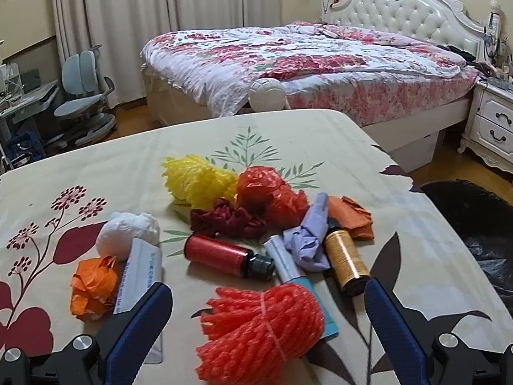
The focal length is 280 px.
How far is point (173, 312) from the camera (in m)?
0.19
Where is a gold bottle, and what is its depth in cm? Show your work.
Location: (346, 261)
Endpoints: (331, 267), (359, 254)
Apparent span = √((359 − 331)² + (267 − 254)²) = 31 px
Physical span ≈ 2.3 cm
Distance = focal length × physical span / apparent span = 280 × 2.3 / 31 = 20.8 cm
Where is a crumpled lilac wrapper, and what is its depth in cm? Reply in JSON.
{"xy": [309, 236], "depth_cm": 22.1}
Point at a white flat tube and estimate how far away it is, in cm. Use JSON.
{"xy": [140, 282], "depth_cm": 18.8}
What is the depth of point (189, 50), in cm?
121.4
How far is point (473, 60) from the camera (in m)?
1.37
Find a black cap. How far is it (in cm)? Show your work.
Location: (259, 266)
Endpoints: (246, 263), (274, 270)
Apparent span = √((274 − 246)² + (270 − 263)²) = 29 px
Physical span ≈ 2.1 cm
Distance = focal length × physical span / apparent span = 280 × 2.1 / 29 = 20.3 cm
